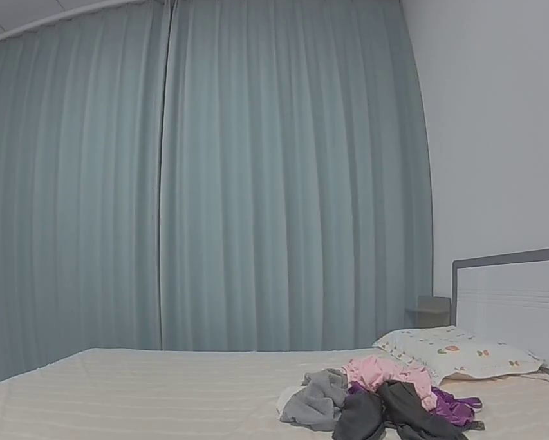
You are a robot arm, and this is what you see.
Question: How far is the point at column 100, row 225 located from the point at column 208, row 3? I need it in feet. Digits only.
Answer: 5.8

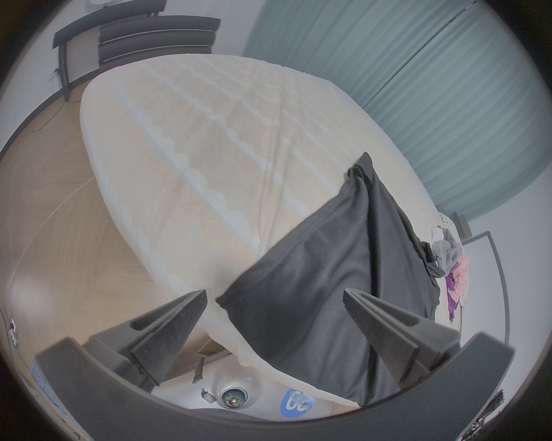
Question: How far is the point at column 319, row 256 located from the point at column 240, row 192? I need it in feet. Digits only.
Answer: 0.3

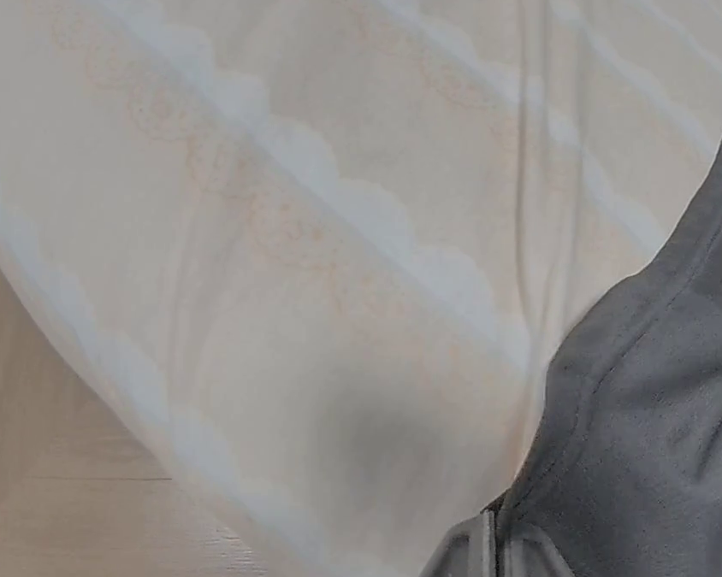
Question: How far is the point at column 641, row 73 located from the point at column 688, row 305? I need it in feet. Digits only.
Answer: 0.4

